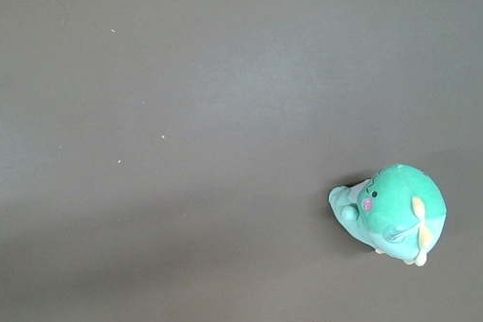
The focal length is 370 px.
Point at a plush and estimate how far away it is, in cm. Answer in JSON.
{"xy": [394, 212], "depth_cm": 45.2}
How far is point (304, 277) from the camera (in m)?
0.646
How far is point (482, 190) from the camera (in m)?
0.623
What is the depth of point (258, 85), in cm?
58.7
